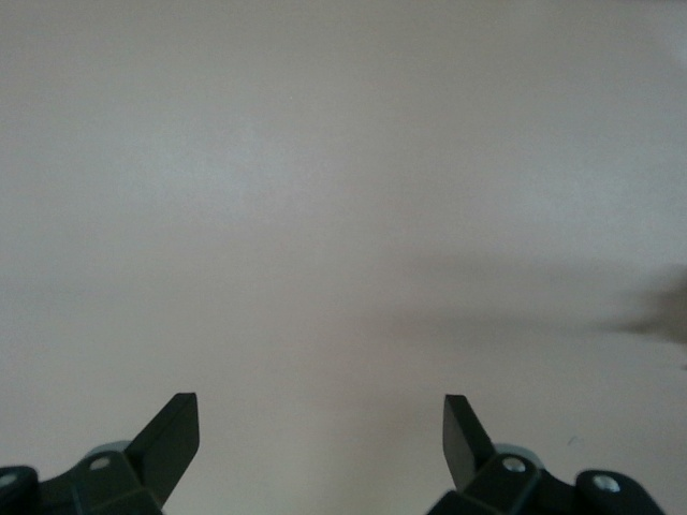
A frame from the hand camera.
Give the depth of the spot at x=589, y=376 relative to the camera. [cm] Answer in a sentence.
The camera is separated from the spot at x=589, y=376 by 64.0 centimeters.

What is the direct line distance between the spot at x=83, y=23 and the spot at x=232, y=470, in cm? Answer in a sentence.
Measured in 3D, the distance from the spot at x=83, y=23 to the spot at x=232, y=470 is 71.4 centimeters.

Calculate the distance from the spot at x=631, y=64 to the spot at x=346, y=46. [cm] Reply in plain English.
Straight-line distance, the spot at x=631, y=64 to the spot at x=346, y=46: 40.5 centimeters.

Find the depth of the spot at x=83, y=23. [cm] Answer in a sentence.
The camera sees the spot at x=83, y=23 at a depth of 59.2 centimeters.

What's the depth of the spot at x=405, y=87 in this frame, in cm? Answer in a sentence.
From where the picture was taken, the spot at x=405, y=87 is about 59.4 centimeters away.

